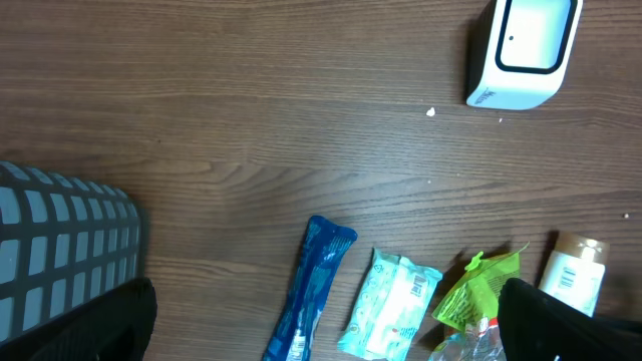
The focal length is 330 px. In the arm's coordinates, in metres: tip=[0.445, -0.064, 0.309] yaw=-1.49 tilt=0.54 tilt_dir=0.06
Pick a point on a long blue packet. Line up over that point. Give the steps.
Long blue packet: pixel (331, 239)
Where the gripper would land: (318, 231)
Offset right in the image ≈ 0.015 m
Offset up in the image ≈ -0.008 m
Image right, in the arm's axes = (cos(yaw), sin(yaw)) = (cos(-1.49), sin(-1.49)) = (0.081, -0.997)
Image up, in the arm's axes = (-sin(yaw), cos(yaw)) = (0.997, 0.081)
Move = offset right × image right + offset up × image up = 0.015 × (0.081, -0.997) + (-0.008) × (0.997, 0.081) = (-0.007, -0.016) m
Target = tip + move = (0.445, -0.064) + (-0.007, -0.016) = (0.438, -0.080) m
Length of the move = √((-0.007)² + (-0.016)²) = 0.017 m
Lined up already (within 0.02 m)? 0.017 < 0.02, so yes
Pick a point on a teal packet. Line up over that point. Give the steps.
Teal packet: pixel (399, 284)
Where the gripper would land: (318, 231)
Offset right in the image ≈ 0.093 m
Offset up in the image ≈ -0.060 m
Image right, in the arm's axes = (cos(yaw), sin(yaw)) = (cos(-1.49), sin(-1.49)) = (0.081, -0.997)
Image up, in the arm's axes = (-sin(yaw), cos(yaw)) = (0.997, 0.081)
Move = offset right × image right + offset up × image up = 0.093 × (0.081, -0.997) + (-0.060) × (0.997, 0.081) = (-0.052, -0.098) m
Target = tip + move = (0.445, -0.064) + (-0.052, -0.098) = (0.393, -0.162) m
Length of the move = √((-0.052)² + (-0.098)²) = 0.111 m
Lined up already (within 0.02 m)? 0.111 ≥ 0.02, so no
